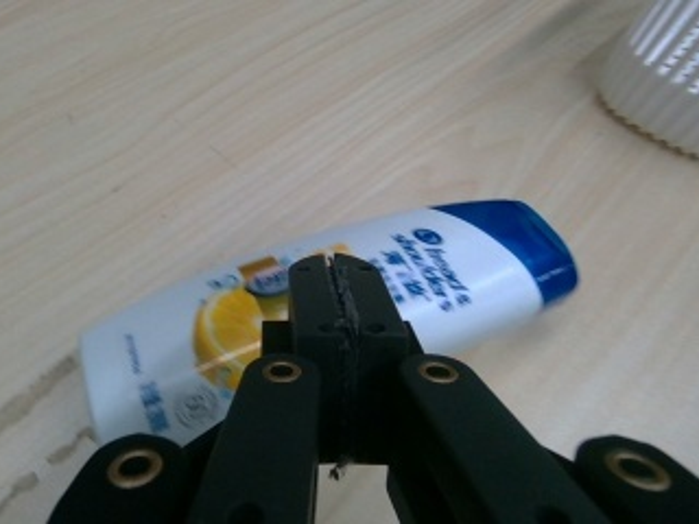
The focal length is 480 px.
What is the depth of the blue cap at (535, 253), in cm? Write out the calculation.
Physical size ≈ 4.5 cm
Endpoints: (476, 201), (573, 287)
Size in pixels = sqrt((573 - 476)^2 + (287 - 201)^2) = 130 px
Distance = focal length * physical size / size in pixels = 480 * 4.5 / 130 = 16.6 cm
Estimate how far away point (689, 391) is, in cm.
17.9
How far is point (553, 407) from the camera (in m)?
0.173
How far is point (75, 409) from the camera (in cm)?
16.4
